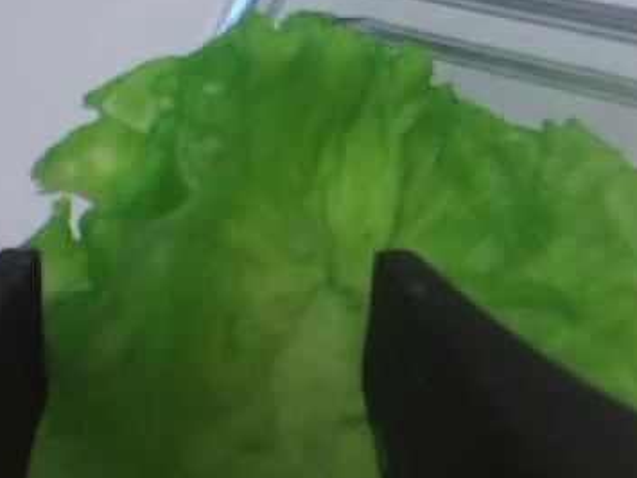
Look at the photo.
State the distance between the gripper fingertips and the lettuce leaf at (244,169). No need to be exact.
Roughly 30 mm.
